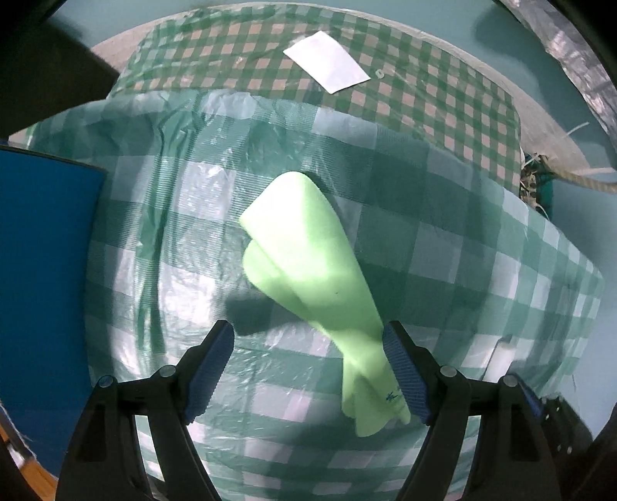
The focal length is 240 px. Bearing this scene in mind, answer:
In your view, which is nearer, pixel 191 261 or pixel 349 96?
pixel 191 261

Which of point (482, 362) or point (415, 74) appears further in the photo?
point (415, 74)

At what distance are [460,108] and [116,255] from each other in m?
0.714

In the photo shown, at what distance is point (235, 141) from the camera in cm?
11.2

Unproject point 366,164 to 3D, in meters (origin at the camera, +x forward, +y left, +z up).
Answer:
(0.116, -0.031, 0.050)

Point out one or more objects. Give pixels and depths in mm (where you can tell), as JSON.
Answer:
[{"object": "checked tablecloth", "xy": [462, 239], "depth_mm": 123}, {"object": "light green folded cloth", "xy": [308, 277], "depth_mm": 113}, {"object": "blue box", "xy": [42, 269]}]

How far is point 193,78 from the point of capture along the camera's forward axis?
396 millimetres

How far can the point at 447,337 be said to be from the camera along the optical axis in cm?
13.1

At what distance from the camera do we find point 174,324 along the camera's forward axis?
0.406 ft

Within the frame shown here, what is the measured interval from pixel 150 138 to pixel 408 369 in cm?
18.2

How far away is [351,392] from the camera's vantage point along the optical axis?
0.430ft

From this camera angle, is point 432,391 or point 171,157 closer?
point 432,391

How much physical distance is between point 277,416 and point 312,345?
6.2cm

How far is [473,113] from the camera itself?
1.370 ft

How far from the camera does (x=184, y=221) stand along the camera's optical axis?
117 mm

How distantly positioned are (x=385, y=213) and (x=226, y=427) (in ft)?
0.590

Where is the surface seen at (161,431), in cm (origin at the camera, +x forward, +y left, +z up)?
(4.1, 3.8, -4.5)

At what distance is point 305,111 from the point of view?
0.111 m
